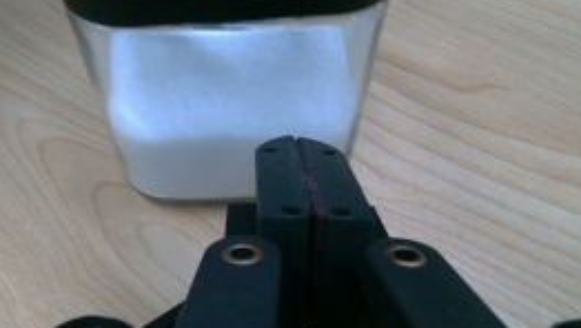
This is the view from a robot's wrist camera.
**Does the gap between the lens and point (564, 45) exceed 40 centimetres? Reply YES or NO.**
NO.

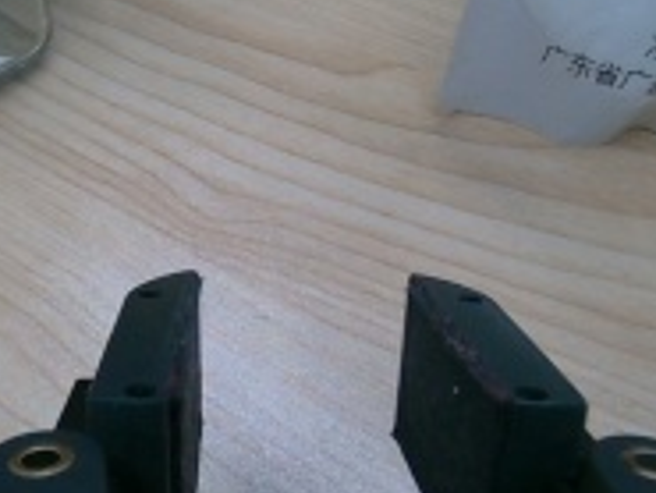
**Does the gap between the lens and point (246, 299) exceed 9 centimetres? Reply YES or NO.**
YES.

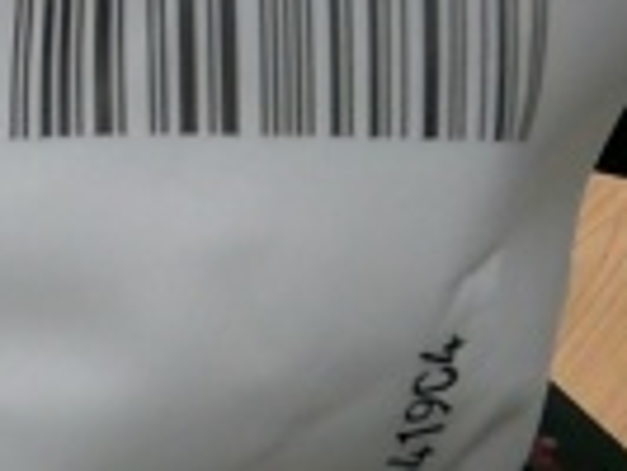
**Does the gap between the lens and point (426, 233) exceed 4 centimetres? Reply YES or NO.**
YES.

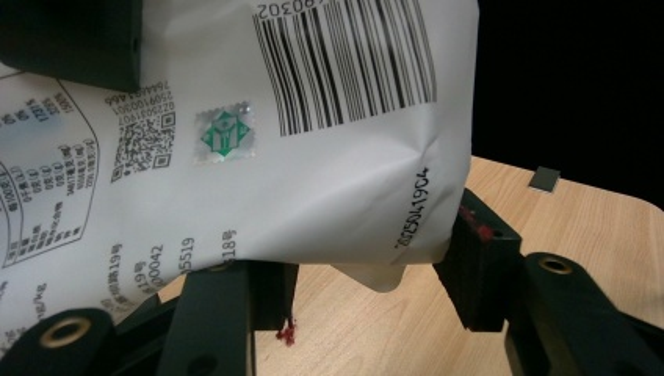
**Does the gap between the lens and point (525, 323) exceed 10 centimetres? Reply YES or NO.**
NO.

